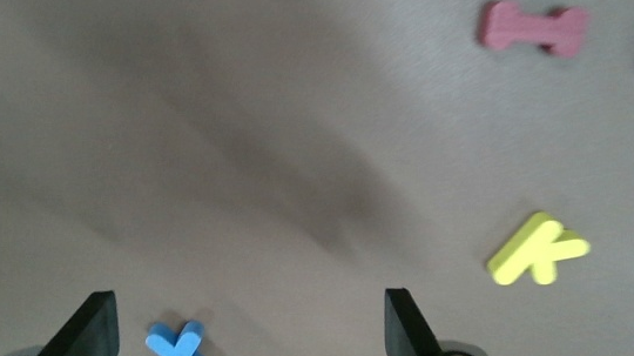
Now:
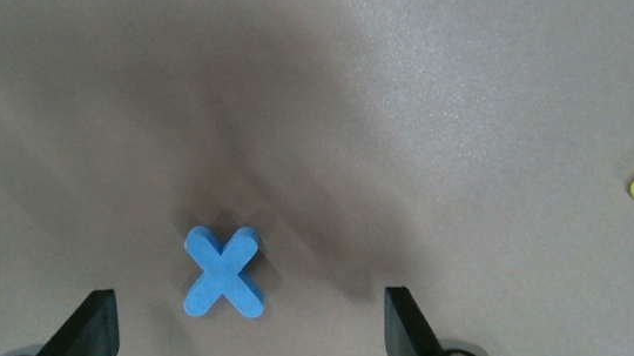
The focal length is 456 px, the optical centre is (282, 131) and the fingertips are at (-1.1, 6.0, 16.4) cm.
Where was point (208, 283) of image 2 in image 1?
out of view
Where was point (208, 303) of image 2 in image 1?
out of view
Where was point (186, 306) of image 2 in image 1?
out of view
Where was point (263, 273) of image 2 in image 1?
[211, 353]
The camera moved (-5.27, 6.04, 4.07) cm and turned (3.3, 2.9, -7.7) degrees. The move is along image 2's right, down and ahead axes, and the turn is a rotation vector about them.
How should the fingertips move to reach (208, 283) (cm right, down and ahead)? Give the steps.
In image 1: out of view, so can't triangulate
Depth by eye ≈ 16.3 cm
Right of the camera = (x - centre x) * depth / focal length = (208 - 282) * 16.3 / 456 = -2.6 cm
Down from the camera = (y - centre y) * depth / focal length = (283 - 131) * 16.3 / 456 = 5.4 cm
Offset = (right, down, depth) - fingertips = (-2.6, 5.4, 16.3) - (-1.1, 6.0, 16.4) = (-1.5, -0.6, -0.1) cm
Is that point where the fingertips would close? yes
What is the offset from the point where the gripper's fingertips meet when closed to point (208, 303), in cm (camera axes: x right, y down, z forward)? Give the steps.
In image 1: out of view, so can't triangulate
Depth by eye ≈ 16.4 cm
Right of the camera = (x - centre x) * depth / focal length = (208 - 282) * 16.4 / 456 = -2.7 cm
Down from the camera = (y - centre y) * depth / focal length = (303 - 131) * 16.4 / 456 = 6.2 cm
Offset = (right, down, depth) - fingertips = (-2.7, 6.2, 16.4) - (-1.1, 6.0, 16.4) = (-1.6, 0.2, 0.0) cm
Is that point where the fingertips would close? yes
